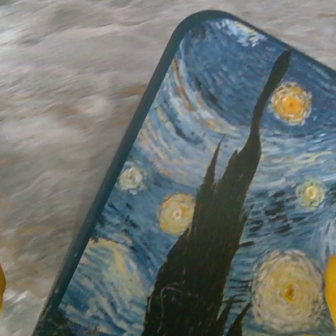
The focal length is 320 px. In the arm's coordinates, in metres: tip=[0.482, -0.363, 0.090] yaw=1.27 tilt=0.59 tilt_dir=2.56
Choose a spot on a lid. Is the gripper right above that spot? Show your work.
Lid: at (242, 206)
Where the gripper would land: (137, 243)
Error right in the image ≈ 0.031 m
Error up in the image ≈ 0.019 m
Image right, in the arm's axes = (cos(yaw), sin(yaw)) = (cos(1.27), sin(1.27)) = (0.296, 0.955)
Image up, in the arm's axes = (-sin(yaw), cos(yaw)) = (-0.955, 0.296)
Move = error right × image right + error up × image up = 0.031 × (0.296, 0.955) + 0.019 × (-0.955, 0.296) = (-0.009, 0.035) m
Goal = tip + move = (0.482, -0.363) + (-0.009, 0.035) = (0.473, -0.328) m
Distance to move = √((-0.009)² + 0.035²) = 0.036 m
Lined up (within 0.02 m)? 0.036 ≥ 0.02, so no
